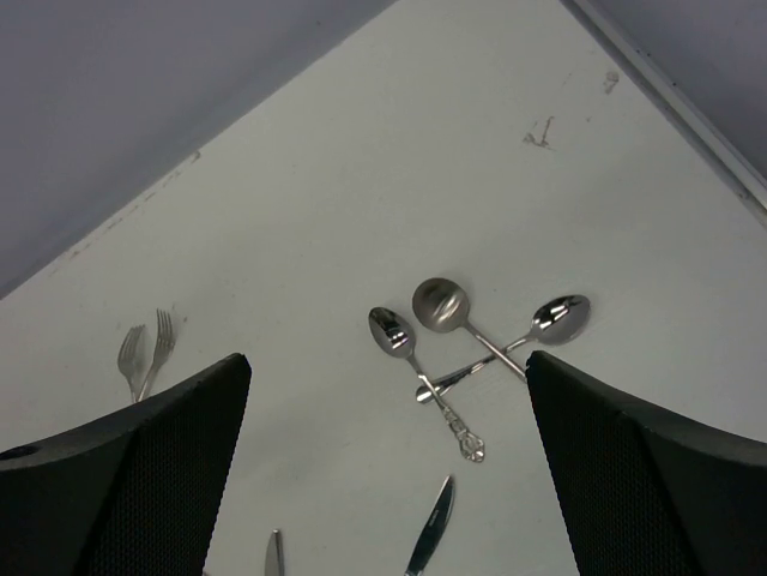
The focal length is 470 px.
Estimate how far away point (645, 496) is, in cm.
8.1
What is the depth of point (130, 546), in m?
0.08
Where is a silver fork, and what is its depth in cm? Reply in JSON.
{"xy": [165, 339], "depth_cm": 55.6}
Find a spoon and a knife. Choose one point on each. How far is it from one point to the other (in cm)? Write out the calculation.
Spoon: at (392, 333), depth ~ 43.0 cm
Knife: at (435, 527), depth ~ 39.9 cm
Difference across the image ~ 16.7 cm
Depth difference = 43.0 - 39.9 = 3.1 cm
Total distance = sqrt(difference across the image**2 + depth difference**2) = sqrt(16.7**2 + 3.1**2) = 17.0 cm
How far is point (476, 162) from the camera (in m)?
0.46
